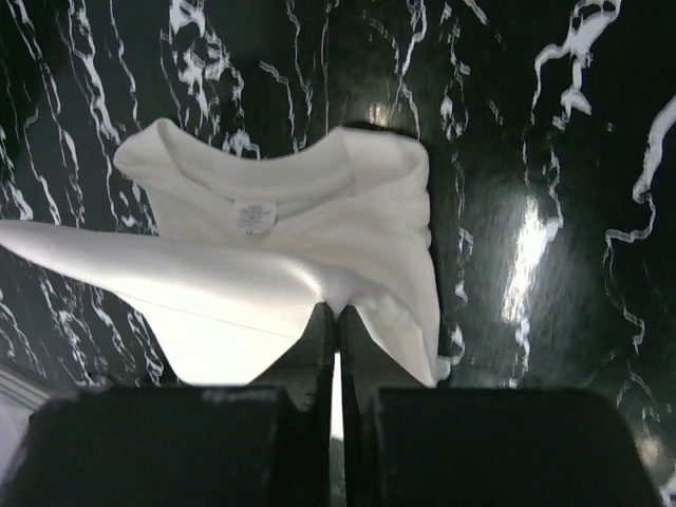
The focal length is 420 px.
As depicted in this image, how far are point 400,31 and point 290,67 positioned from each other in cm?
6.6

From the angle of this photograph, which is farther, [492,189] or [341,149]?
[341,149]

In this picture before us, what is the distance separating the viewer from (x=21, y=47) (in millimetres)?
322

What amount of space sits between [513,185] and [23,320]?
62.5cm

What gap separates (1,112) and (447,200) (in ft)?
1.325

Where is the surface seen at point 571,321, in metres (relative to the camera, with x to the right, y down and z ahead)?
(0.126, 0.035, 0.226)

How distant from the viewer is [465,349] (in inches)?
10.38

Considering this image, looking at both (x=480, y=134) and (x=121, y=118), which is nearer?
(x=480, y=134)

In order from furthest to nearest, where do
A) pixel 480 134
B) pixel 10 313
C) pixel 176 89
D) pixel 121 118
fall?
pixel 10 313
pixel 121 118
pixel 176 89
pixel 480 134

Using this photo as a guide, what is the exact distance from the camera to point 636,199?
18.9 centimetres

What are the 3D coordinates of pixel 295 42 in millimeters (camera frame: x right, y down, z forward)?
(-26, -119, 227)

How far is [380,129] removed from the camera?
0.743ft

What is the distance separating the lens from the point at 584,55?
6.86 inches

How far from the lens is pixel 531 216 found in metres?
0.212

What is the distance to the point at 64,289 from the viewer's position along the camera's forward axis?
0.460 m

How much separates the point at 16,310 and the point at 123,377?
0.193 metres

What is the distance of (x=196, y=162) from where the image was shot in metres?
0.286
